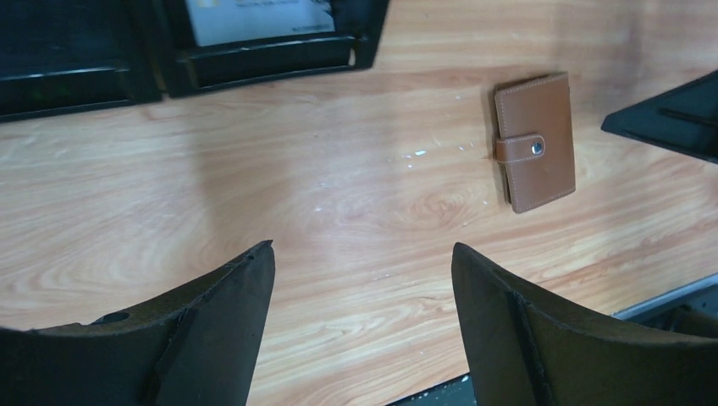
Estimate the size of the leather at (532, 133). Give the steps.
True span ≈ 10.6 cm
Opposite edges: (529, 81), (538, 206)
Span in the image = √((538 - 529)² + (206 - 81)²) = 125 px
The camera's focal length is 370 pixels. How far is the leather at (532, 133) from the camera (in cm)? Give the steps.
Depth = focal length × true span / span in the image = 370 × 10.6 / 125 = 31.4 cm
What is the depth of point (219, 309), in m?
0.091
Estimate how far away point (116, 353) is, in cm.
5.4
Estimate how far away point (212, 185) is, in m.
0.233
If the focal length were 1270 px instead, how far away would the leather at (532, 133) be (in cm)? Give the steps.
Depth = focal length × true span / span in the image = 1270 × 10.6 / 125 = 107.7 cm
